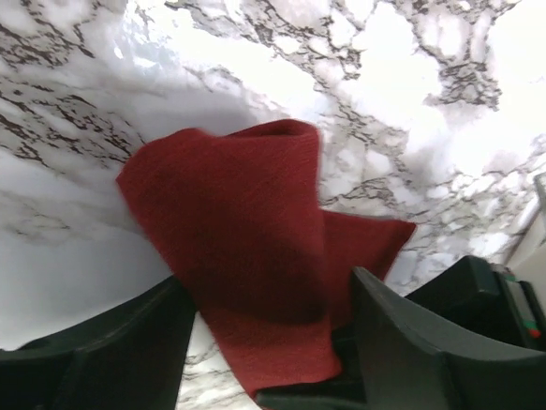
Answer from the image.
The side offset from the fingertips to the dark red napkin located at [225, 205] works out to 15mm to the left.
